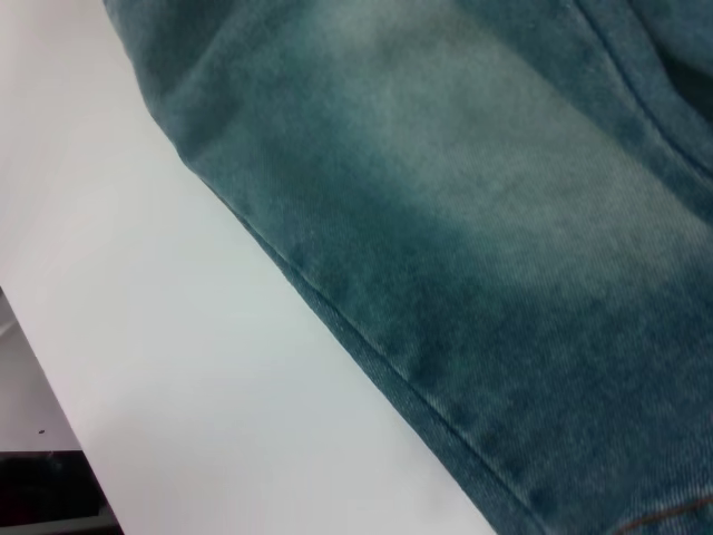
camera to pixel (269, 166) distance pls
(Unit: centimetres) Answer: Approx. 27.9 cm
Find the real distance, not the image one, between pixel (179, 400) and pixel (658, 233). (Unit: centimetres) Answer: Approx. 19.3 cm
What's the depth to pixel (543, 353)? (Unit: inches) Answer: Approx. 8.3 in
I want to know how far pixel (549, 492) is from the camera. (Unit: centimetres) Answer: Approx. 20.0 cm
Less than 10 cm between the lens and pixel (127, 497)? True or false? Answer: False
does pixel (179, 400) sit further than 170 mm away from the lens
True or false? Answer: True
